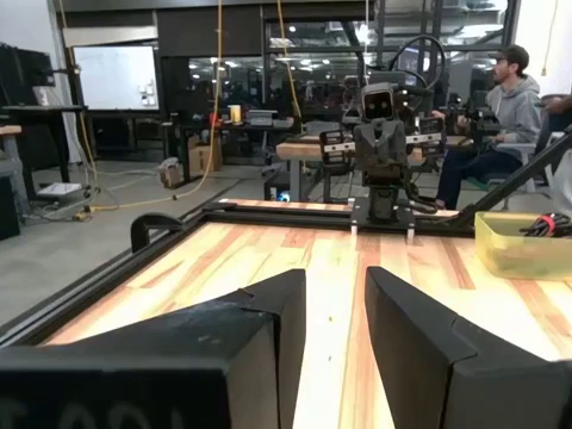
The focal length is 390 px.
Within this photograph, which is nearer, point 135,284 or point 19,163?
point 135,284

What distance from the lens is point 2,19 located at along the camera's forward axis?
432.0 cm

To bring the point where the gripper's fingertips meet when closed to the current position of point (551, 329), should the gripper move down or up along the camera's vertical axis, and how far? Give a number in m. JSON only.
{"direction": "down", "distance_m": 0.114}

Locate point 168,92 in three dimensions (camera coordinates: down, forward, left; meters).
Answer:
(-1.434, 4.579, 1.375)

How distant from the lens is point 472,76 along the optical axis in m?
3.64

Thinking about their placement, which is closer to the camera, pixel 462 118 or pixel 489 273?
pixel 489 273

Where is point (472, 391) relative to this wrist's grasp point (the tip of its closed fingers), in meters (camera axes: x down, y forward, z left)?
(0.003, -0.059, -0.011)

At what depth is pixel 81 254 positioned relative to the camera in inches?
116.22

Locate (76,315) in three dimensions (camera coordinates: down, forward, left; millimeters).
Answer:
(124, 481, 258)

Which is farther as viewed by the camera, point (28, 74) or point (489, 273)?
point (28, 74)

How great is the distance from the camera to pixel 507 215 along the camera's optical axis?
25.70 inches

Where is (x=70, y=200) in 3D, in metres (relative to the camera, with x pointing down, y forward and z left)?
(-0.144, 4.113, 2.261)

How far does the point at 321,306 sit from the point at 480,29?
4.42m

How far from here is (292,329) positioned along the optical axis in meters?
0.08

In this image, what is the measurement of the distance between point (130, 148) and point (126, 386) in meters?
5.73

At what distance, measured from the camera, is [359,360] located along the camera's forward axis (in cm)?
39.1

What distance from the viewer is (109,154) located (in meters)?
5.37

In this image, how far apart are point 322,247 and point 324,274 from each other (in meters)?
0.12

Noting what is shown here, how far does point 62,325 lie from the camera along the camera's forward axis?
45.7cm

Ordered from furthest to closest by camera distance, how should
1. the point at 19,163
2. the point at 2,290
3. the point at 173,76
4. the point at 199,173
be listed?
the point at 199,173, the point at 173,76, the point at 19,163, the point at 2,290

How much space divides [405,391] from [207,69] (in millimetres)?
4826

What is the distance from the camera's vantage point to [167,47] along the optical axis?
15.242ft

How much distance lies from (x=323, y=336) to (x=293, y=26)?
4.56 metres

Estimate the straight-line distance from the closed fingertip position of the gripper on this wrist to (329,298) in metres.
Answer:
0.42

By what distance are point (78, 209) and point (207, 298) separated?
393.4 cm

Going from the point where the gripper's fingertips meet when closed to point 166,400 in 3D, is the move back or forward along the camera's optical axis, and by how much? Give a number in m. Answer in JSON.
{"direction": "back", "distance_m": 0.073}

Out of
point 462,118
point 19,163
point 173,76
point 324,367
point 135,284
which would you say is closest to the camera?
point 324,367
